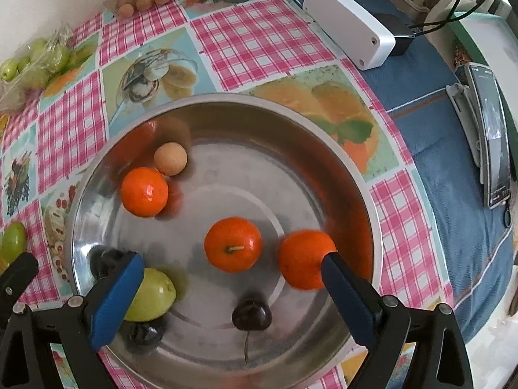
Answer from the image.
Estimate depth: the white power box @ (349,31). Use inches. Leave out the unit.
6.1
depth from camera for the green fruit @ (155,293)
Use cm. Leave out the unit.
13.4
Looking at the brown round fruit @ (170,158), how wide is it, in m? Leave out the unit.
0.025
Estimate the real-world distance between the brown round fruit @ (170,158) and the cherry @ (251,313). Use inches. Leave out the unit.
4.8
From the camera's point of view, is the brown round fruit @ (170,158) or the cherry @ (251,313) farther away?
brown round fruit
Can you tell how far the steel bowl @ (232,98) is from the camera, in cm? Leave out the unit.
14.8
